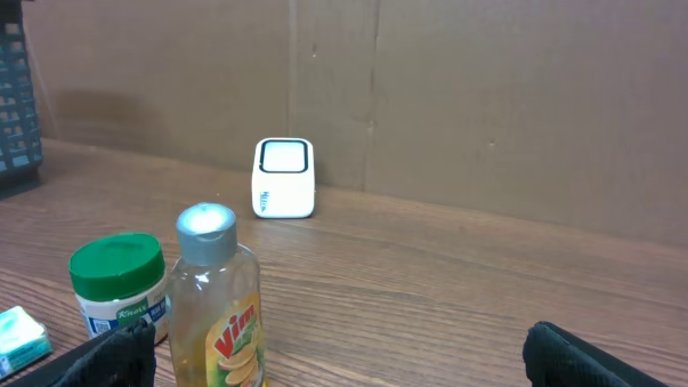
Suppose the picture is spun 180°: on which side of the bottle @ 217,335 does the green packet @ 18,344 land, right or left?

right

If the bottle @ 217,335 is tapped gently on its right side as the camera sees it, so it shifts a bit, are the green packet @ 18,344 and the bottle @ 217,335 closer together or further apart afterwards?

closer together

